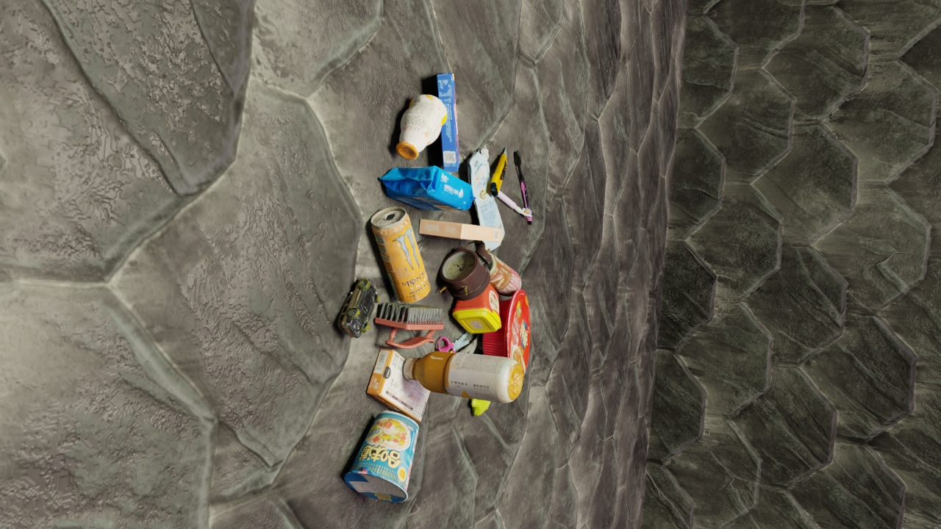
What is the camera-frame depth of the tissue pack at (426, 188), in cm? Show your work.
Edges: (383, 187), (471, 188)
Physical size parallel to the image plane ≈ 13.8 cm
Size in pixels = √((471 − 383)² + (188 − 187)²) = 88 px
Focal length ≈ 670 px
Distance = focal length × physical size ÷ size in pixels = 670 × 13.8 ÷ 88 = 105.1 cm
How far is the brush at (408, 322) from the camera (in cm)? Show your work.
Edges: (374, 319), (443, 328)
Physical size parallel to the image plane ≈ 11.3 cm
Size in pixels = √((443 − 374)² + (328 − 319)²) = 70 px
Distance = focal length × physical size ÷ size in pixels = 670 × 11.3 ÷ 70 = 108.2 cm
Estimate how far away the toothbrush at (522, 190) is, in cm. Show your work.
Edges: (515, 150), (529, 223)
Physical size parallel to the image plane ≈ 16.5 cm
Size in pixels = √((529 − 515)² + (223 − 150)²) = 74 px
Distance = focal length × physical size ÷ size in pixels = 670 × 16.5 ÷ 74 = 149.4 cm
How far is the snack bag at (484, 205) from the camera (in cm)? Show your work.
Edges: (476, 151), (495, 249)
Physical size parallel to the image plane ≈ 19.2 cm
Size in pixels = √((495 − 476)² + (249 − 151)²) = 100 px
Distance = focal length × physical size ÷ size in pixels = 670 × 19.2 ÷ 100 = 128.6 cm
